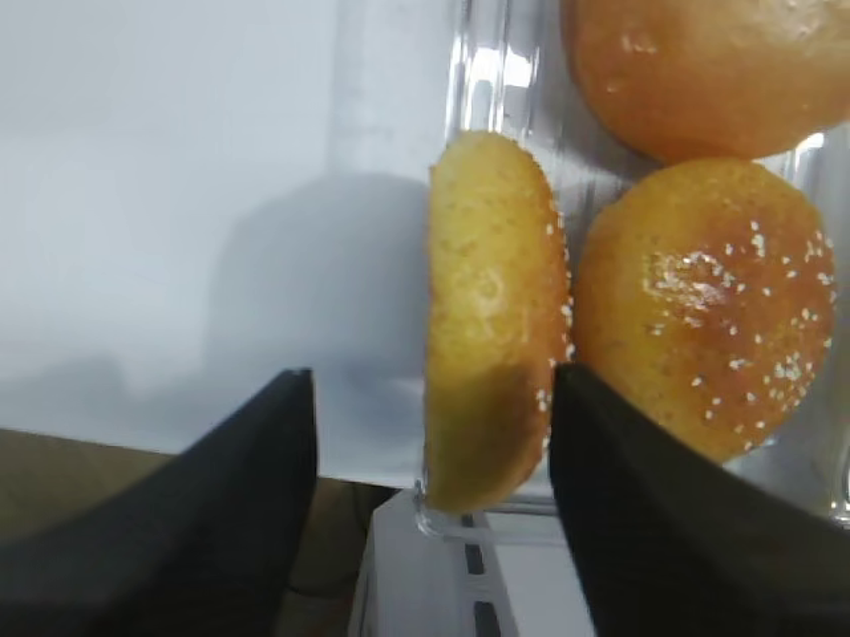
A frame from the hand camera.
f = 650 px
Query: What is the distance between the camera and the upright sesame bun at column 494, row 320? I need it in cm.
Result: approximately 12.6 cm
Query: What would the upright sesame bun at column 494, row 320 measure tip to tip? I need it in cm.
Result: approximately 7.9 cm
